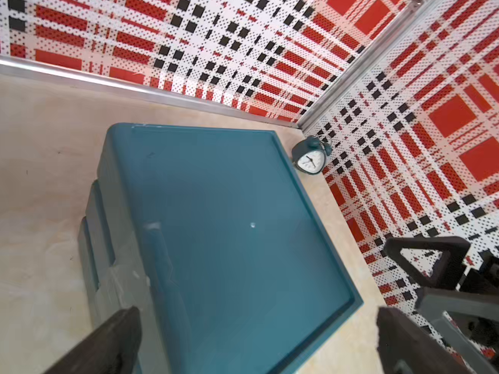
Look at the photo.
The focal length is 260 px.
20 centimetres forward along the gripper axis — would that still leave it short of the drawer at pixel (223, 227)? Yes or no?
no

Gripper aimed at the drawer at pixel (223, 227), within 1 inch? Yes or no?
no

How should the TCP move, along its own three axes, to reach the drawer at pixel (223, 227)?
left by 2.6 centimetres; down by 3.9 centimetres; forward by 10.4 centimetres

